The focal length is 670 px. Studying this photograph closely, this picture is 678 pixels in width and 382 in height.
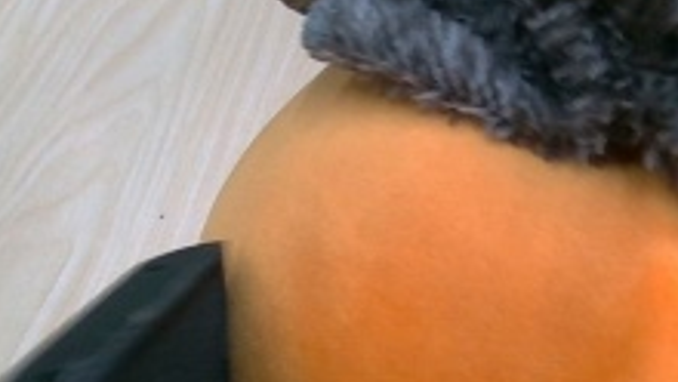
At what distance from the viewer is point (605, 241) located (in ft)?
0.250

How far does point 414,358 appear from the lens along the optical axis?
77 millimetres

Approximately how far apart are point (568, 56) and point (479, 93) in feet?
0.041

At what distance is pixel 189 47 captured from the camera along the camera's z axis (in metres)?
0.265

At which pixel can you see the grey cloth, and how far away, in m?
(596,13), 0.079 m

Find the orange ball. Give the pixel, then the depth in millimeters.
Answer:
[519,371], 74 millimeters

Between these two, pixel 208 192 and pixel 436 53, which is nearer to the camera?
pixel 436 53

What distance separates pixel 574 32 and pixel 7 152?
22.0 cm

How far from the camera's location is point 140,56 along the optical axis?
266mm

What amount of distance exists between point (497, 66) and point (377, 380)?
4.3cm

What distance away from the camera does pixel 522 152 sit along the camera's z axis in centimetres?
8.9

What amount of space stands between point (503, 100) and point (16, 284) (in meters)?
0.178

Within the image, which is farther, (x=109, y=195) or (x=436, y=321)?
(x=109, y=195)

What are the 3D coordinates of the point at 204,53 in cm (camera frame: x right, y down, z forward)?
(-4.8, -5.0, 26.1)

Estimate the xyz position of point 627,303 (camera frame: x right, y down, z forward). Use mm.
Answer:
(35, 14, 76)

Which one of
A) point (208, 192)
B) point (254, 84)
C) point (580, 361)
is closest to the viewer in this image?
point (580, 361)

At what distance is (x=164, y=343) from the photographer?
0.075 metres

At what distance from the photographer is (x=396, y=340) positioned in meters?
0.078

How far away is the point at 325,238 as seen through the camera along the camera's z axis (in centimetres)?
8.3
